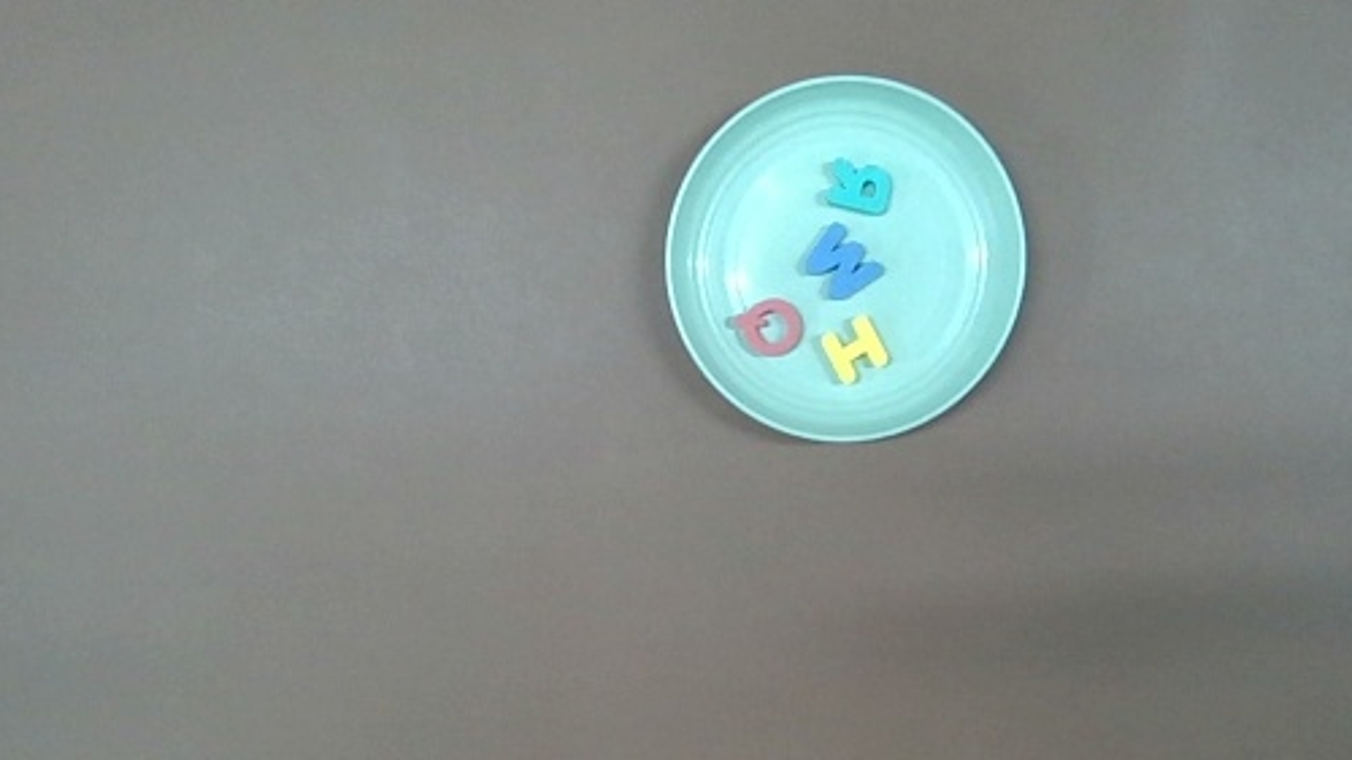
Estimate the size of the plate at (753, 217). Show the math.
True size ≈ 20.0 cm
Edges: (846, 77), (846, 442)
Size in pixels = 442 - 77 = 365 px
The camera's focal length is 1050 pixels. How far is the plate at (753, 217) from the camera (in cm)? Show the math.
Distance from the camera = focal length * true size / size in pixels = 1050 * 20.0 / 365 = 57.5 cm
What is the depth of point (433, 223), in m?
0.605
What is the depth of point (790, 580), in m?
0.631
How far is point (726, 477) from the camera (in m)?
0.624
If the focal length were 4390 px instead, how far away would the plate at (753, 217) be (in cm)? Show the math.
Distance from the camera = focal length * true size / size in pixels = 4390 * 20.0 / 365 = 240.5 cm
